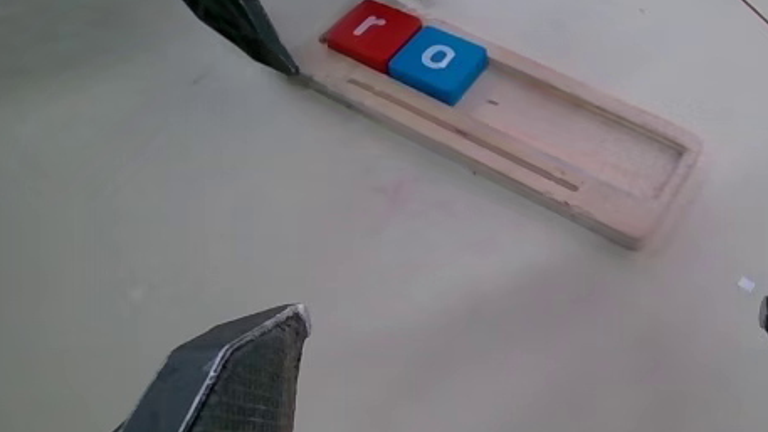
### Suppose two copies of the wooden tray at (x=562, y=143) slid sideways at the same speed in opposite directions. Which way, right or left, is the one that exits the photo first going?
Right

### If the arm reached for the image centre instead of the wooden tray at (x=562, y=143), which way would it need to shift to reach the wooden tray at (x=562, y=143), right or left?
Right

